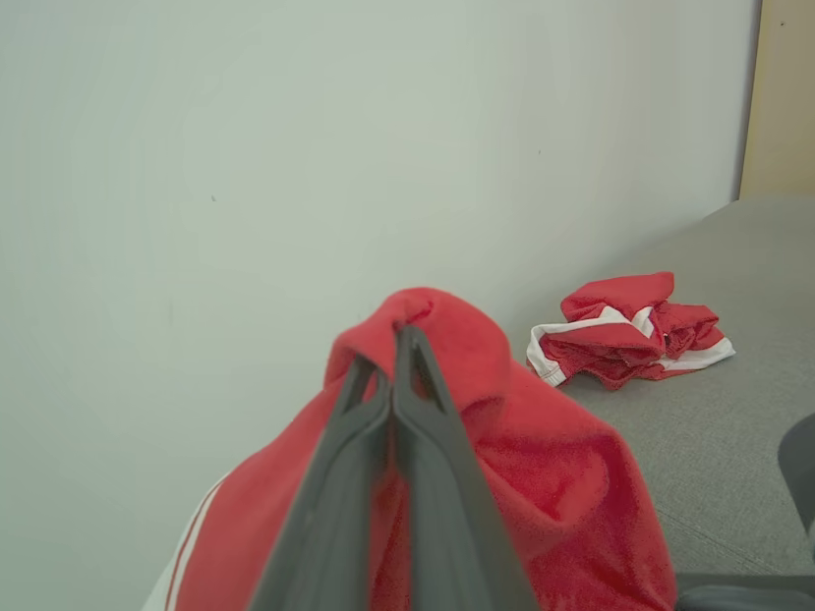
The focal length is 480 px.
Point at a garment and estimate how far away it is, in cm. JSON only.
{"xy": [629, 336], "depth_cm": 47.1}
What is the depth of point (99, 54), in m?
0.430
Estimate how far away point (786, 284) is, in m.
0.641
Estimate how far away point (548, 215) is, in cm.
88.7
